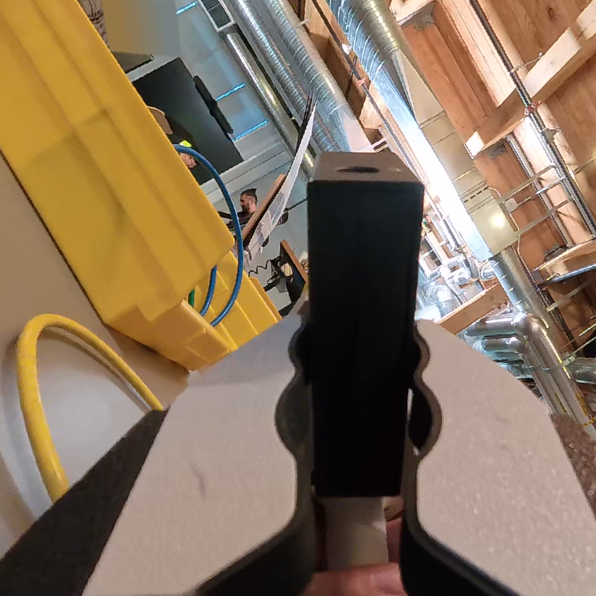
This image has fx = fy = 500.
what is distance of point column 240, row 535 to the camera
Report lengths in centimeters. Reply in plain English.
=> The distance between the lens and point column 240, row 535 is 6.8 cm.
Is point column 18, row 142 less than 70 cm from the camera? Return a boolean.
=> True
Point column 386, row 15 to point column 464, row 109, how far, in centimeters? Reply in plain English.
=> Point column 386, row 15 and point column 464, row 109 are 110.8 cm apart.
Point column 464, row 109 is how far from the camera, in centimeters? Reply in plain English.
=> From the viewpoint of this photo, point column 464, row 109 is 455.9 cm away.
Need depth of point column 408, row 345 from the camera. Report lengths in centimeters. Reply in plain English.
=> The camera is separated from point column 408, row 345 by 11.3 cm.
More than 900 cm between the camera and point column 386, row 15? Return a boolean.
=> False
